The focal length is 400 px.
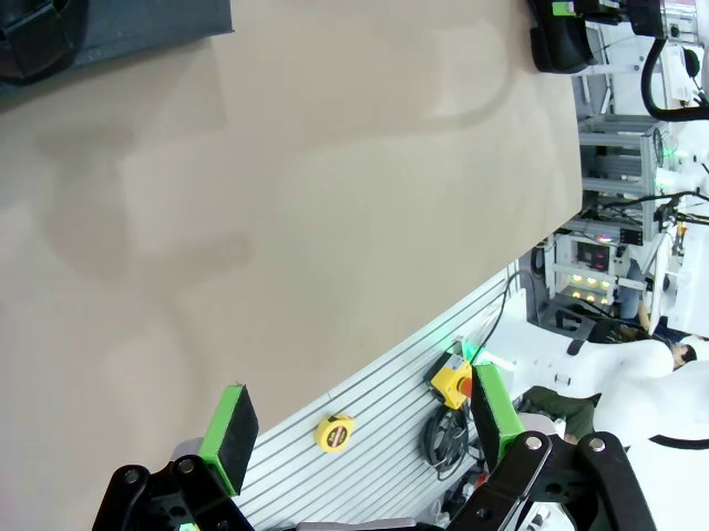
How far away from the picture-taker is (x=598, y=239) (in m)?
2.372

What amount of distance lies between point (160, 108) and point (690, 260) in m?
3.092

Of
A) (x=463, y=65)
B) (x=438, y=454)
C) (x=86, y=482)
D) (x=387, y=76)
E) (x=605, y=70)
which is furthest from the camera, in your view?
(x=605, y=70)

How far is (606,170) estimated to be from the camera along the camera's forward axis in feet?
7.737

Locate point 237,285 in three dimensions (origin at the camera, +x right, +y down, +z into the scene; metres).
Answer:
(-0.102, 0.012, 0.340)

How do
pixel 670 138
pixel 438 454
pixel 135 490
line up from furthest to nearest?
pixel 670 138 → pixel 438 454 → pixel 135 490

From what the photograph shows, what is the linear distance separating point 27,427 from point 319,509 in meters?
0.558

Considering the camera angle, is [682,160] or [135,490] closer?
[135,490]

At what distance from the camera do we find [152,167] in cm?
27.5

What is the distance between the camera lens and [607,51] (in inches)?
105.72

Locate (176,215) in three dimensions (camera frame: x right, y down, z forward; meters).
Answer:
(-0.141, -0.045, 0.295)

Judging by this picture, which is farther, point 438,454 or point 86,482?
point 438,454

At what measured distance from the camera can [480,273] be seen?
555 mm

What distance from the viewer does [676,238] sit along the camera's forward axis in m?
2.116

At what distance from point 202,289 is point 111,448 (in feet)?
0.561

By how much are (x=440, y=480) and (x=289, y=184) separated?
76.1 cm

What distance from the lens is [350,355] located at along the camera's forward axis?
0.436m

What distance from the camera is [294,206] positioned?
35.8cm

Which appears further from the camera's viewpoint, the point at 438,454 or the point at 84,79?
the point at 438,454

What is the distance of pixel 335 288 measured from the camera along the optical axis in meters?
0.405

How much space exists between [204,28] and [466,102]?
0.356 metres

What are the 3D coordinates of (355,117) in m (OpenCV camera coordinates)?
(0.000, -0.152, 0.377)

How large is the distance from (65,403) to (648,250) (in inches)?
114.84
